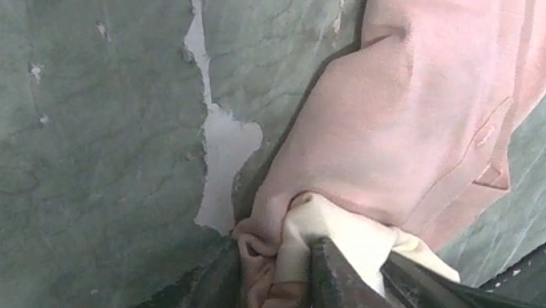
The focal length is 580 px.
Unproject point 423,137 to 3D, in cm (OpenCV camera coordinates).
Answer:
(4.1, -0.4, 15.6)

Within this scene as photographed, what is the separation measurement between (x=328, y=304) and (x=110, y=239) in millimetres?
56

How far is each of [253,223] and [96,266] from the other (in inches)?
1.55

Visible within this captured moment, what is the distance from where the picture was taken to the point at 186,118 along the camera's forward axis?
4.90 inches

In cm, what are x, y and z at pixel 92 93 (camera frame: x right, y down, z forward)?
(-3.4, -1.1, 10.9)

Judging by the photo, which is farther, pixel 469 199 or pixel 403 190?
pixel 469 199

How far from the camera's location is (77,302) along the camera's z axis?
0.131m

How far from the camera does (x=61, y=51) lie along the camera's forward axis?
0.103 meters

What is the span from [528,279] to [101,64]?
262 mm

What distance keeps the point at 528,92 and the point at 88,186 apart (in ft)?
0.461

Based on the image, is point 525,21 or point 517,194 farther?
point 517,194

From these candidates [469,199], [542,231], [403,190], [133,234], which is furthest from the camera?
[542,231]

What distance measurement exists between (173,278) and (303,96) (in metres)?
0.056

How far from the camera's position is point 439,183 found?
17.7 cm

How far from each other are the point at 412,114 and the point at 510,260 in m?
0.157

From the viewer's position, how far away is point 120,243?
13.0cm

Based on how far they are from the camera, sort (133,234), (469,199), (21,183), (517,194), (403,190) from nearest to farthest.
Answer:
1. (21,183)
2. (133,234)
3. (403,190)
4. (469,199)
5. (517,194)

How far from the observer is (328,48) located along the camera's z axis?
13.8 centimetres

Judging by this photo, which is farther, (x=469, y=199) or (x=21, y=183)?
(x=469, y=199)

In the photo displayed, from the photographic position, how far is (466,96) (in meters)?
0.158

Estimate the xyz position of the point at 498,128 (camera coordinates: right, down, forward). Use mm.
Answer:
(73, -8, 182)

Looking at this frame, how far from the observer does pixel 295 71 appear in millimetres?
136

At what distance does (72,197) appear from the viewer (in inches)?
4.61
